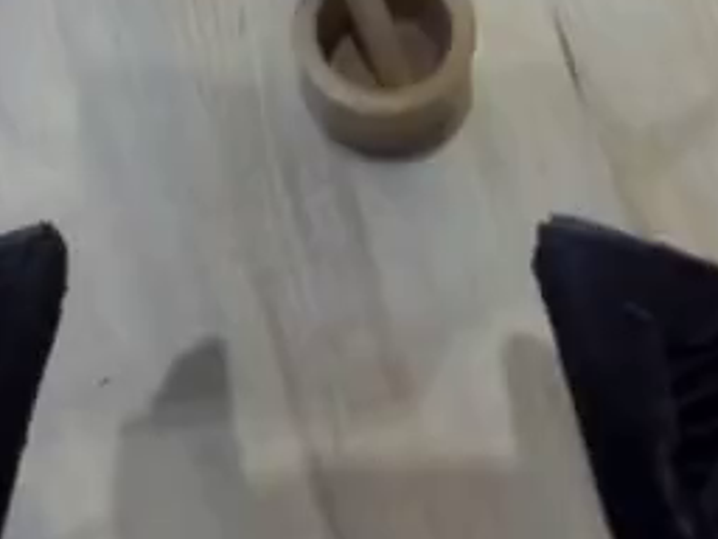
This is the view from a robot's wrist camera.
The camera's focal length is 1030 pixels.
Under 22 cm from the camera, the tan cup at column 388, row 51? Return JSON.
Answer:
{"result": false}
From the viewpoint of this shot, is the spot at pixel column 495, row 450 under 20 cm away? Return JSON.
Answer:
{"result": false}
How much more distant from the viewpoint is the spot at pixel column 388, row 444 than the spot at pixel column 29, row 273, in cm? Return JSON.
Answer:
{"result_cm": 19}
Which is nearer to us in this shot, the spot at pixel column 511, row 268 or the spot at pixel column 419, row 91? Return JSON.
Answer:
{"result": "spot at pixel column 419, row 91"}
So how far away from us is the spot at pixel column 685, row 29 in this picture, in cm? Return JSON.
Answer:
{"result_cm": 38}
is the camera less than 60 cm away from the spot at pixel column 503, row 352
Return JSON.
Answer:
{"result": true}
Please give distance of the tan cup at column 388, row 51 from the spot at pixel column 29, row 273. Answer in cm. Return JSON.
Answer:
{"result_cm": 19}
